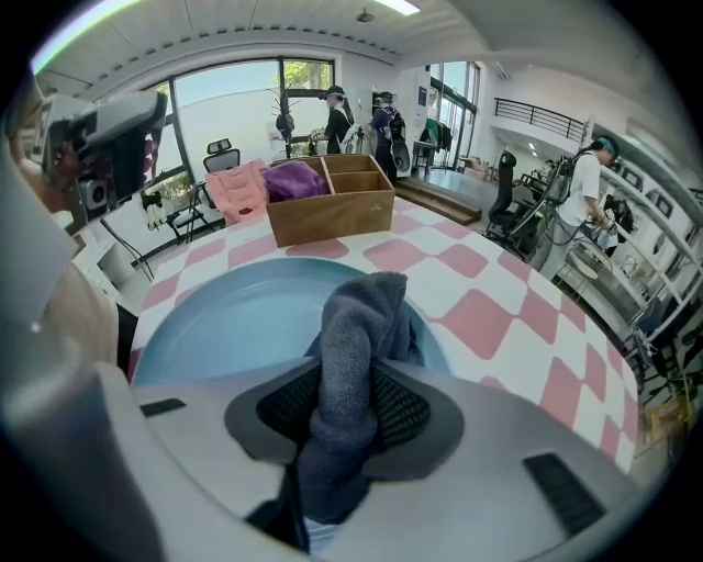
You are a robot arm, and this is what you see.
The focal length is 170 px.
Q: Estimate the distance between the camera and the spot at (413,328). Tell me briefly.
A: Close to 128 mm.
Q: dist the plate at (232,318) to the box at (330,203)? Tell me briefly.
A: About 194 mm apart.
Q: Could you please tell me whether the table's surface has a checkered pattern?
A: Yes, the table's surface has a checkered pattern.
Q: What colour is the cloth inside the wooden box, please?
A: Purple.
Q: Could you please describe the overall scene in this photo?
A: A gripper holds a dark grey-blue cloth over a round blue plate on a checkered table, with a divided wooden box behind it. The table stands in a bright, white-walled room with large windows. Several people are standing and working in the background.
